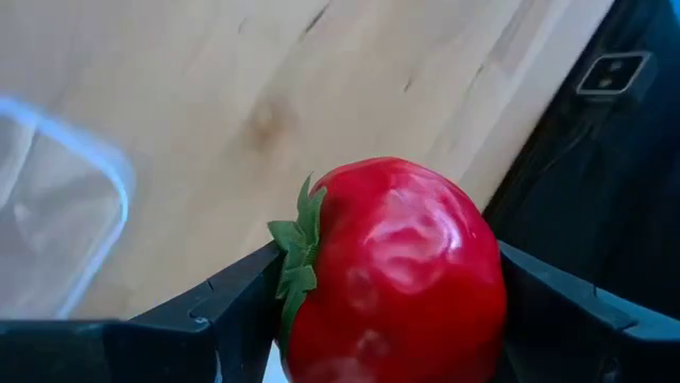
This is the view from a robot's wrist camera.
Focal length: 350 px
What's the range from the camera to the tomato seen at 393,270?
2.8 in
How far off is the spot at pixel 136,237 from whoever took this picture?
9.1 in
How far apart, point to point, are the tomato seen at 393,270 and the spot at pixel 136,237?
8.7 in
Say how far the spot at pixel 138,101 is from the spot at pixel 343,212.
7.7 in
